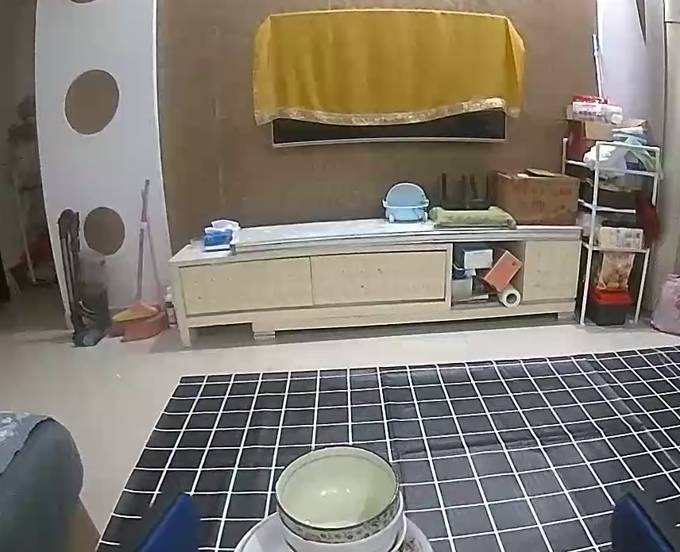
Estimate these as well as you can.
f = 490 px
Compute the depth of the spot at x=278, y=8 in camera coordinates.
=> 6.8 feet.
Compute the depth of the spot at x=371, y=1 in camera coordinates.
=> 6.7 feet.
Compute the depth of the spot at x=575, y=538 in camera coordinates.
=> 1.4 feet.
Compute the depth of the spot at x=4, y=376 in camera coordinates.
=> 6.4 feet.
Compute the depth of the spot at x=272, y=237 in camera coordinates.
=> 6.8 feet.
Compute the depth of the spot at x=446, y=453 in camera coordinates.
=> 2.0 feet.
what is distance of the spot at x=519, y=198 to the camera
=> 6.7 feet, roughly.
